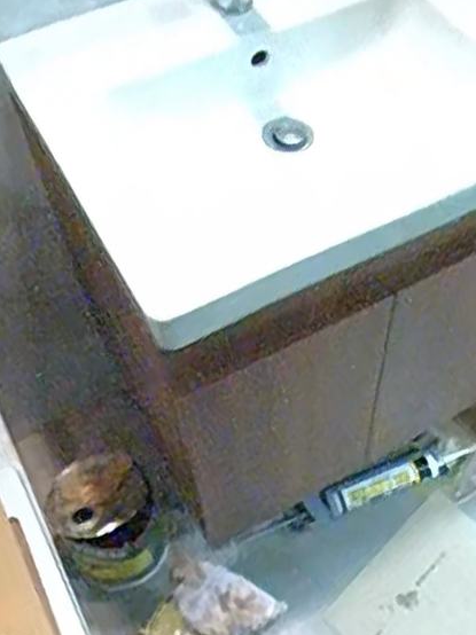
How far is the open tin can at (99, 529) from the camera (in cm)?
129.8
